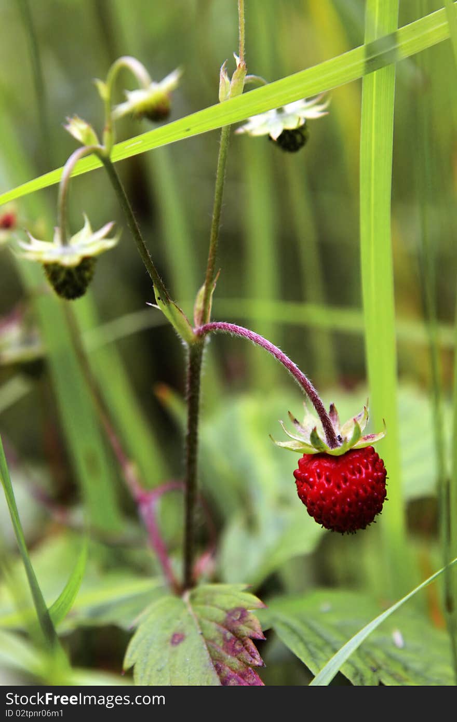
For this image, determine the depth of the red strawberry near (342,488). Answer in a sentence.
The red strawberry near (342,488) appears at a camera distance of 111 mm.
What's the camera depth reading for point (84,440)? Answer in a sentence.
From the viewpoint of this photo, point (84,440) is 171 mm away.
How far back from the lens is point (311,439)? Answer in a sentence.
The photo places point (311,439) at a depth of 112 mm.
Is the camera more than 200 mm away from the curved reddish stem near (285,363)? Reply YES or NO.
NO
Which is the far one, point (340,485) or the strawberry leaf near (377,653)? Answer in a sentence.
Of point (340,485) and the strawberry leaf near (377,653), the more remote from the camera is the strawberry leaf near (377,653).
Compute the norm of the vector from the green leaf near (198,639) to the curved reddish stem near (285,363). Answer in a sentence.
The segment joining the green leaf near (198,639) and the curved reddish stem near (285,363) has a length of 38 mm.
Straight-line distance, the red strawberry near (342,488) to the strawberry leaf near (377,653)? Answer in a sentence.
Going straight from the red strawberry near (342,488) to the strawberry leaf near (377,653) covers 34 mm.
